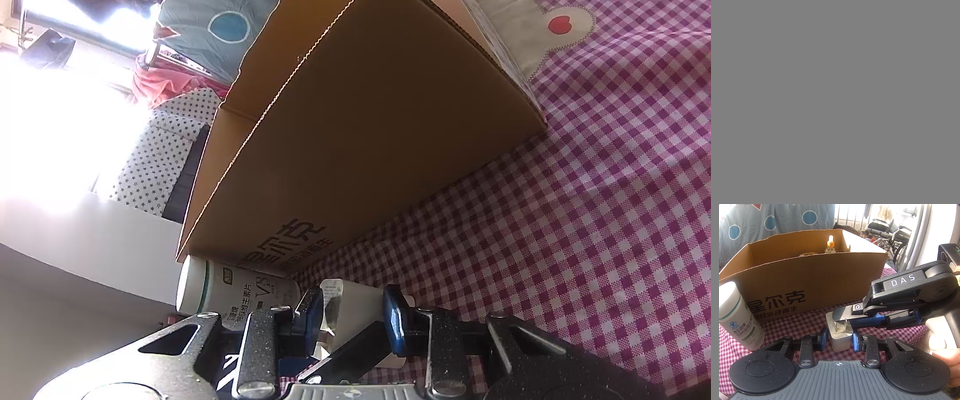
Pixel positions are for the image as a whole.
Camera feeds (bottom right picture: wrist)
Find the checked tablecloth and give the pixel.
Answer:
(809, 318)

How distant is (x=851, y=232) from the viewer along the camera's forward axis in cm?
101.7

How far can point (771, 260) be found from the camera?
26.9cm

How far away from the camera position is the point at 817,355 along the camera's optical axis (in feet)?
0.48

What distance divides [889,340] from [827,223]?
1.57 m

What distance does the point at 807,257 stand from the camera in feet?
0.41

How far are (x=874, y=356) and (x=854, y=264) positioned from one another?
0.14 meters

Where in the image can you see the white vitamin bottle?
(737,318)

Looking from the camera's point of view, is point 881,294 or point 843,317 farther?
point 843,317

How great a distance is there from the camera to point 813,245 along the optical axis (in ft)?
0.97

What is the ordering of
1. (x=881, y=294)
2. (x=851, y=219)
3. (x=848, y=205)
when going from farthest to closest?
1. (x=851, y=219)
2. (x=848, y=205)
3. (x=881, y=294)

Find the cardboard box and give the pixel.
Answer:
[812,274]

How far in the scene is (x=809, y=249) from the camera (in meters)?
0.30

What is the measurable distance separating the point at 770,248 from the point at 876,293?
30.8cm

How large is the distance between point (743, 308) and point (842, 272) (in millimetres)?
152

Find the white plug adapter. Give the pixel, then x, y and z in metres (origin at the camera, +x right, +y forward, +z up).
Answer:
(840,332), at (0.001, 0.119, -0.031)

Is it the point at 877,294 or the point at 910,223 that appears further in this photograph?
the point at 910,223

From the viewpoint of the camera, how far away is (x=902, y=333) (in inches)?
7.21

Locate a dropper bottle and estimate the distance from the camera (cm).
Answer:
[830,244], 26.9 cm

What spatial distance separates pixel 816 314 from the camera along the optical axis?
0.19 meters

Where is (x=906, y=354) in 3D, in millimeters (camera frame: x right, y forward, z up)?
(45, 61, -35)

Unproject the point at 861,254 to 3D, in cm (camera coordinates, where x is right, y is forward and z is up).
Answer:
(3.1, 15.4, 7.1)
